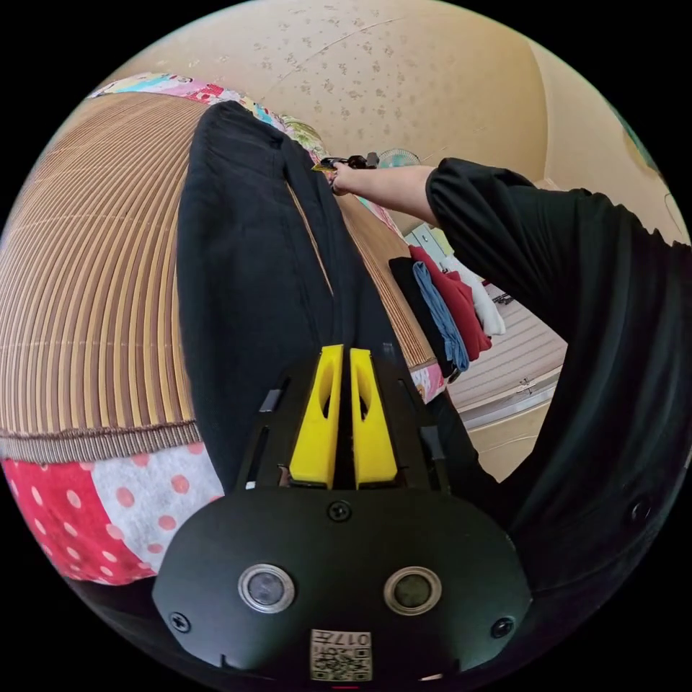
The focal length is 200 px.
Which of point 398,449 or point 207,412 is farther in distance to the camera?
point 207,412

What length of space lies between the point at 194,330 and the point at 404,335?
0.383 metres

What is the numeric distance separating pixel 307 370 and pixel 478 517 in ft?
0.314

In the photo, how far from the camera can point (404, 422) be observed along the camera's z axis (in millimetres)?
79

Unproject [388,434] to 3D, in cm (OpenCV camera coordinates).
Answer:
(1.6, 3.1, 7.5)

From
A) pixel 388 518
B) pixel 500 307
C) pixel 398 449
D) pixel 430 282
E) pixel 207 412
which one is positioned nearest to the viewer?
pixel 388 518

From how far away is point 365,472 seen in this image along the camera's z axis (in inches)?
2.46

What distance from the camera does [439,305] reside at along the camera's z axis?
20.94 inches

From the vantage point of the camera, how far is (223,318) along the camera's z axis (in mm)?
123

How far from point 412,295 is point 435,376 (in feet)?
0.801

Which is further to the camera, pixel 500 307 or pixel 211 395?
pixel 500 307

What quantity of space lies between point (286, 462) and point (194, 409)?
67 millimetres

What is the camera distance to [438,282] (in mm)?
544

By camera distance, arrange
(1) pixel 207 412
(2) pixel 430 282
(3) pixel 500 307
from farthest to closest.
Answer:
(3) pixel 500 307
(2) pixel 430 282
(1) pixel 207 412

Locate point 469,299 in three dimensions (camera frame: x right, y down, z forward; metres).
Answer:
(0.451, -0.203, 0.660)

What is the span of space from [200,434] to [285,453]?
6.2cm

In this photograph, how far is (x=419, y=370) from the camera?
15.88 inches

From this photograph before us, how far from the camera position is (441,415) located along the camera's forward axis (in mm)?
524

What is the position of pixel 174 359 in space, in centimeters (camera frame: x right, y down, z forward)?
(-9.8, 0.3, 9.1)

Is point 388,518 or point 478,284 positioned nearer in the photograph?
point 388,518

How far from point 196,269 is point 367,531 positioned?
0.174 meters

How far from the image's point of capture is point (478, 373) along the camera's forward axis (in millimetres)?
2400

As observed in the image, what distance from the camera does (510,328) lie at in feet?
7.047
